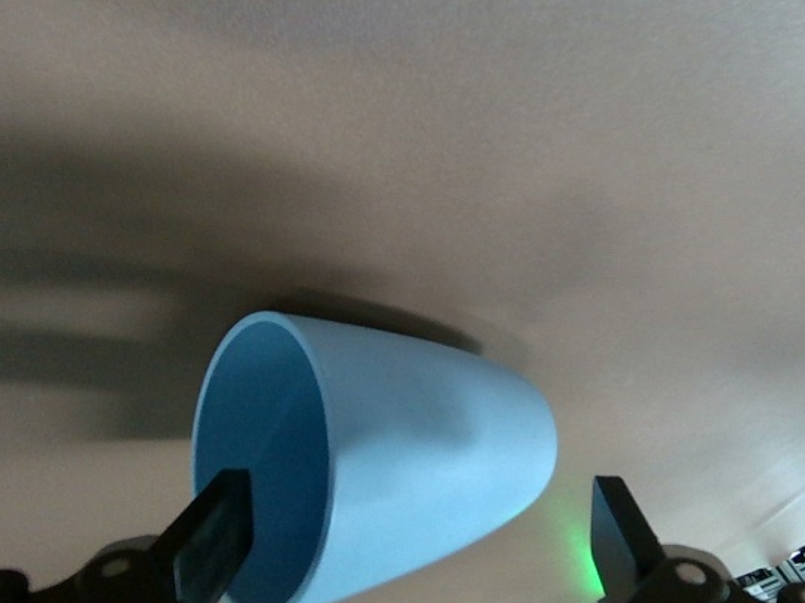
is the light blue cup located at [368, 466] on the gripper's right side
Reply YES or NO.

NO.

